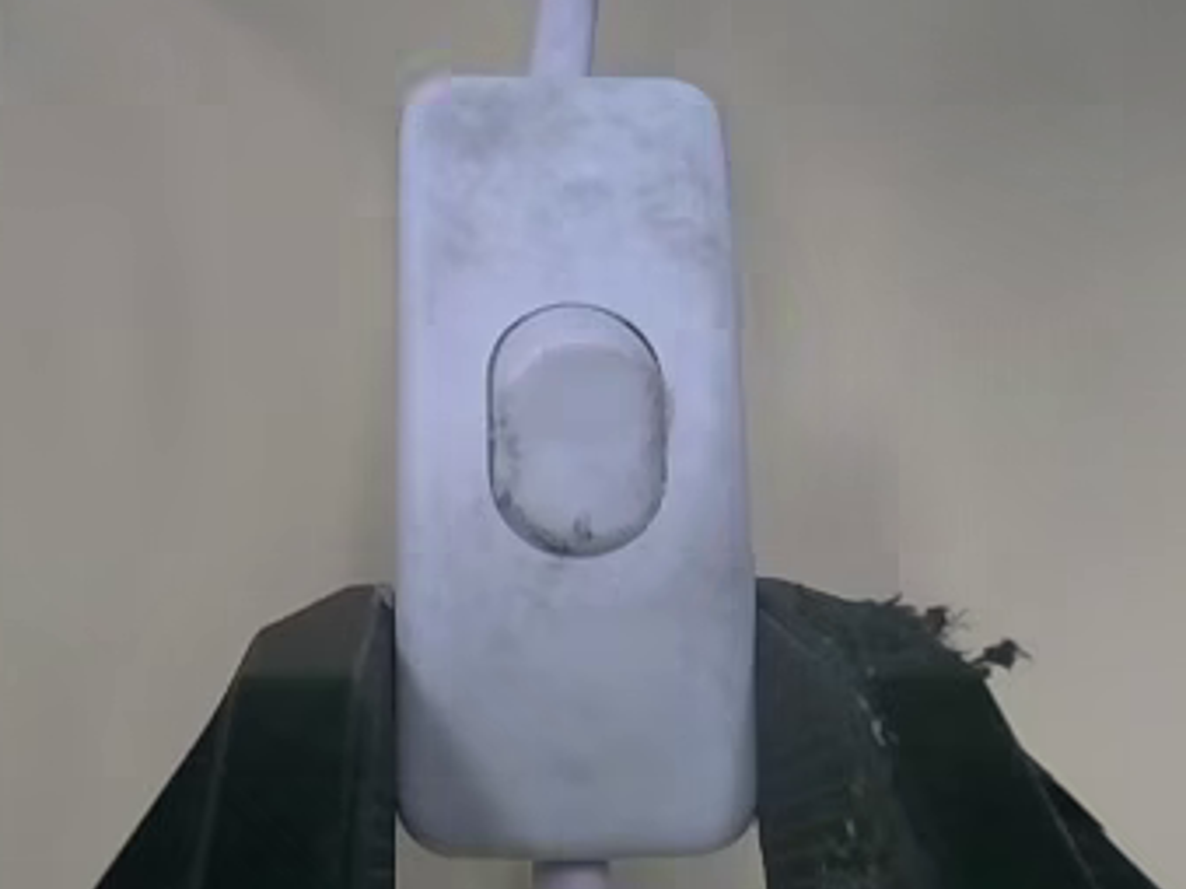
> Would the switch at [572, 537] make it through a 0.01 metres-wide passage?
No.
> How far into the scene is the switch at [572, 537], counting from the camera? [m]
The distance from the camera to the switch at [572, 537] is 0.093 metres.
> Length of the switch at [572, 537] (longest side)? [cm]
Lengthwise, the switch at [572, 537] comes in at around 5.6 centimetres.
